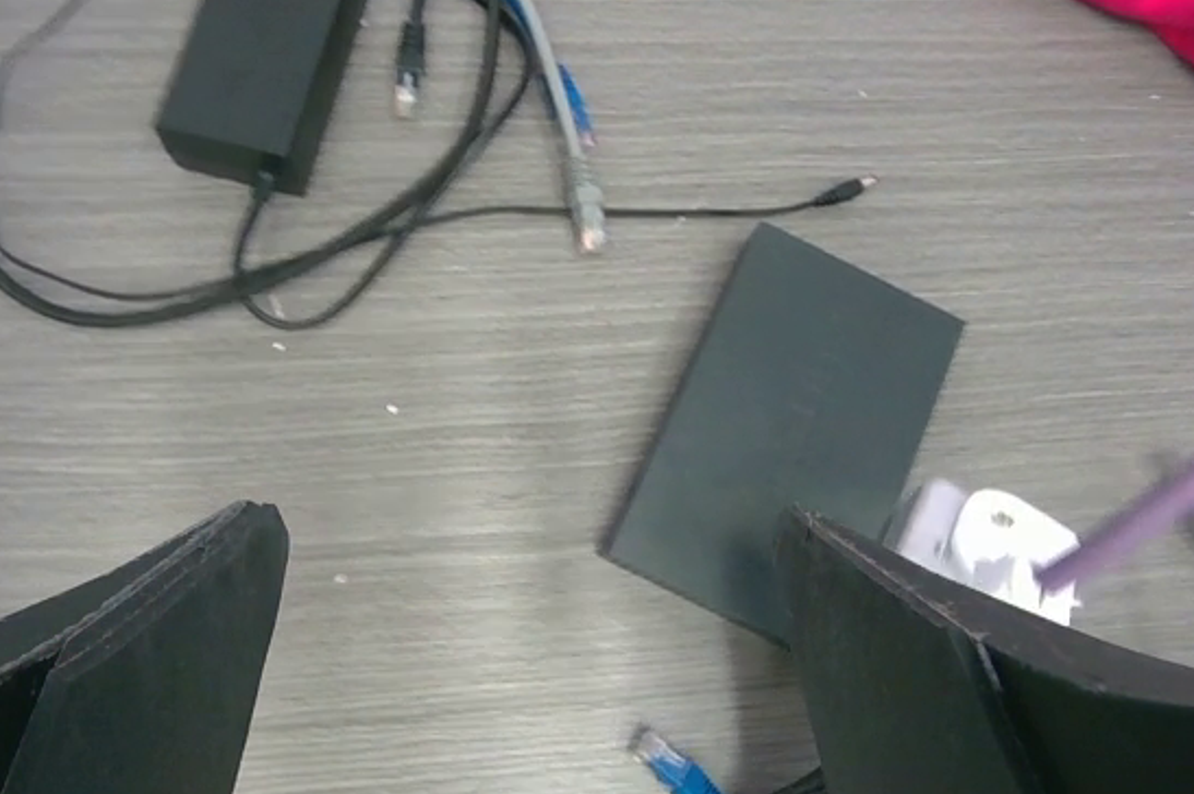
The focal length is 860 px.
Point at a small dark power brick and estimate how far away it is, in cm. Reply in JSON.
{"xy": [256, 77], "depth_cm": 34.8}
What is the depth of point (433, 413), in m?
0.362
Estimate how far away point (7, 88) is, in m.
0.378
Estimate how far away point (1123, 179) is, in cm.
41.6
